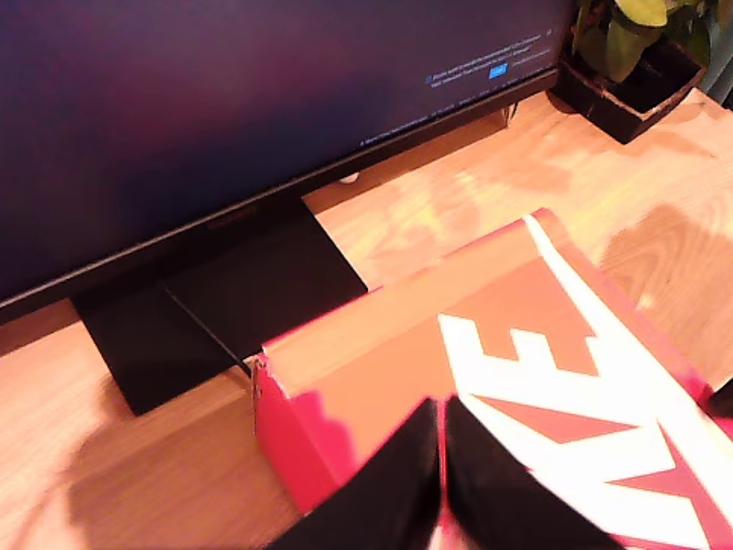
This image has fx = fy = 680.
How far back from the lens is the potted plant @ <665, 2>? Answer in a sentence.
The camera is 0.526 m from the potted plant @ <665, 2>.
Let me check the distance from the lid @ <559, 397> to the potted plant @ <665, 2>. Tell me briefly.
Best guess: 0.347 m.
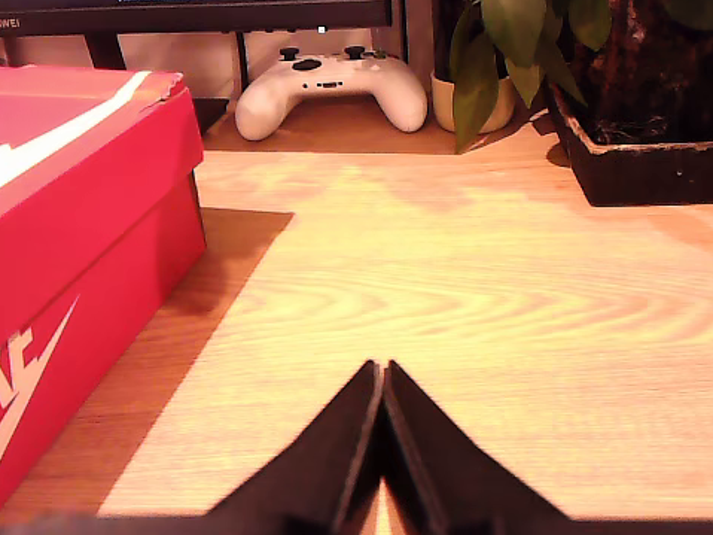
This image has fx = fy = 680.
How far back from the lens is the red shoebox @ <20, 295>? Answer in a sentence.
The camera is 0.264 m from the red shoebox @ <20, 295>.
Let me check the distance from the potted plant @ <660, 55> to the red shoebox @ <20, 295>. Tell me briefly.
Best guess: 0.401 m.
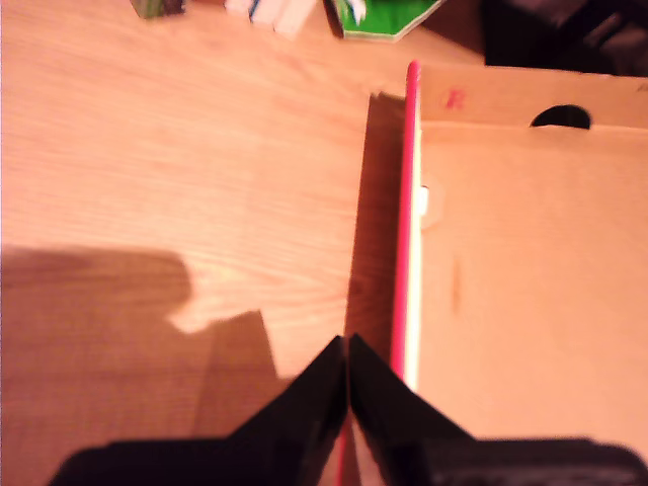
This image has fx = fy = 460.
How far back from the lens is the spot at <271, 428>? Answer in a sentence.
The camera is 0.083 m from the spot at <271, 428>.
Let me check the distance from the spot at <564, 311> to the spot at <178, 265>. Tell me briefly.
Best guess: 0.214 m.
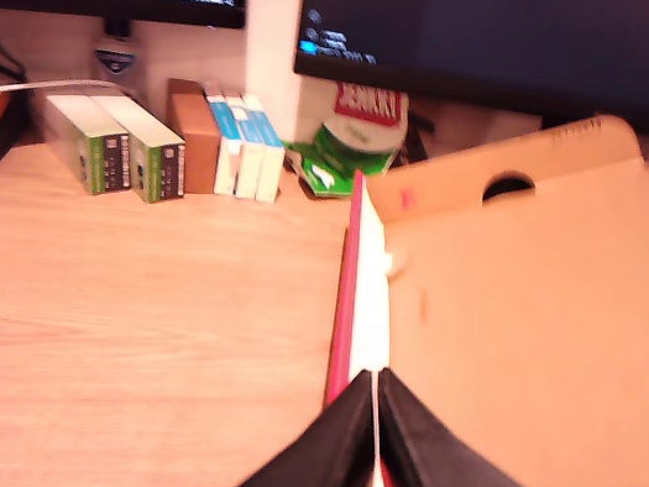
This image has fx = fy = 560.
How far back from the lens is the spot at <554, 109>? Answer in a sentence.
The camera is 0.479 m from the spot at <554, 109>.
Let me check the distance from the spot at <352, 9> to the spot at <623, 15>. Tell me briefly.
Best guess: 0.218 m.
